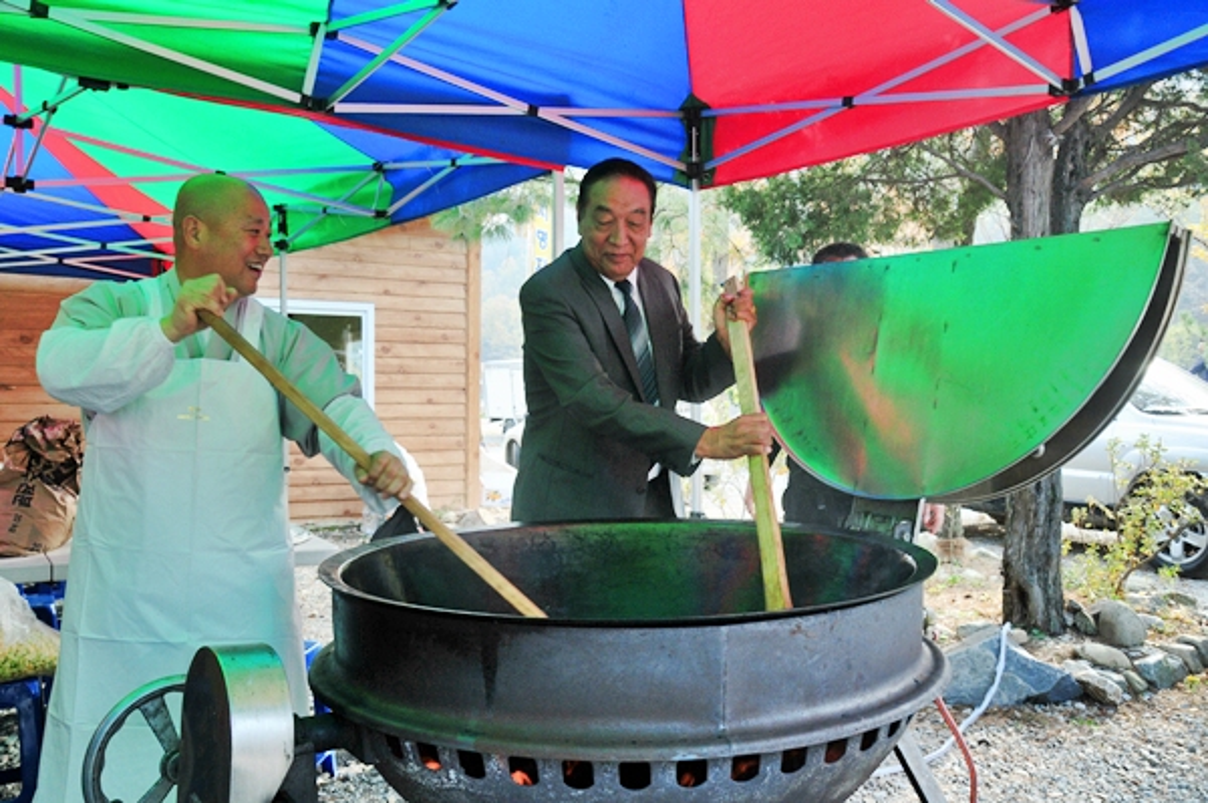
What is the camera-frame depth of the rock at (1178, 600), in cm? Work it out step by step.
Opposite edges: (1164, 595), (1197, 602)
Physical size parallel to the image plane ≈ 22.2 cm
Size in pixels = √((1197 - 1164)² + (602 - 595)²) = 34 px
Focal length ≈ 960 px
Depth = focal length × physical size / size in pixels = 960 × 22.2 / 34 = 626.8 cm
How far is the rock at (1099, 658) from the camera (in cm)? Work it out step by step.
Opposite edges: (1075, 647), (1132, 665)
Physical size parallel to the image plane ≈ 30.6 cm
Size in pixels = √((1132 - 1075)² + (665 - 647)²) = 60 px
Depth = focal length × physical size / size in pixels = 960 × 30.6 / 60 = 489.6 cm
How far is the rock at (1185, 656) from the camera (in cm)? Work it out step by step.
Opposite edges: (1162, 642), (1201, 672)
Physical size parallel to the image plane ≈ 26.0 cm
Size in pixels = √((1201 - 1162)² + (672 - 642)²) = 49 px
Depth = focal length × physical size / size in pixels = 960 × 26.0 / 49 = 509.4 cm
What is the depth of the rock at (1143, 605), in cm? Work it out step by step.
Opposite edges: (1126, 602), (1166, 603)
Physical size parallel to the image plane ≈ 25.3 cm
Size in pixels = √((1166 - 1126)² + (603 - 602)²) = 40 px
Depth = focal length × physical size / size in pixels = 960 × 25.3 / 40 = 607.2 cm
